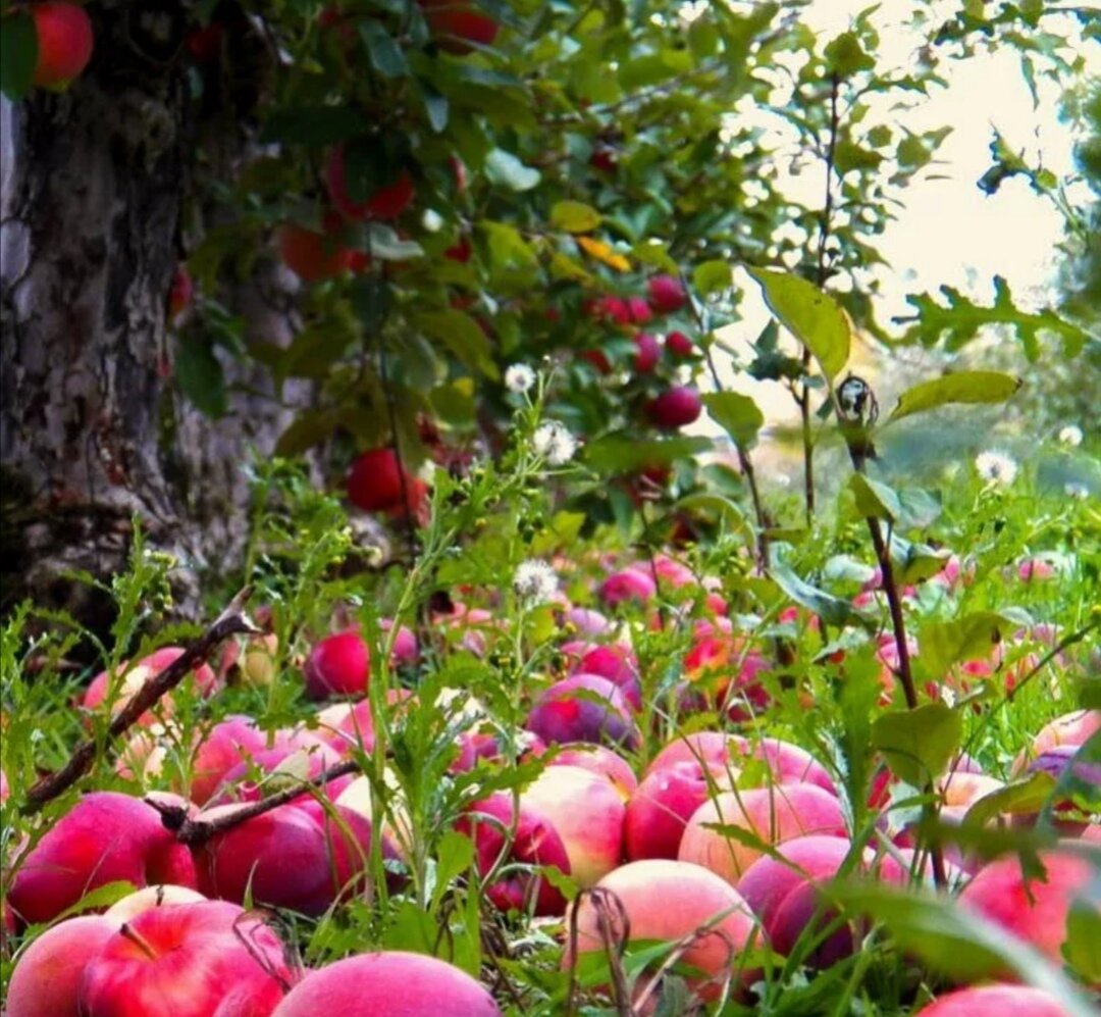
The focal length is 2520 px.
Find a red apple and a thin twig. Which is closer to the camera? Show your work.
Red apple: pixel (675, 919), depth ≈ 103.6 cm
Thin twig: pixel (146, 701), depth ≈ 124.4 cm
Comparison: 103.6 < 124.4
Closer: red apple
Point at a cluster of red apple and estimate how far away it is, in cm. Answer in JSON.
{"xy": [649, 347], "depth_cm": 304.4}
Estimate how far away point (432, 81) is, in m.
2.103
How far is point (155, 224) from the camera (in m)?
2.244
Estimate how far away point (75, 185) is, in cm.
222.3
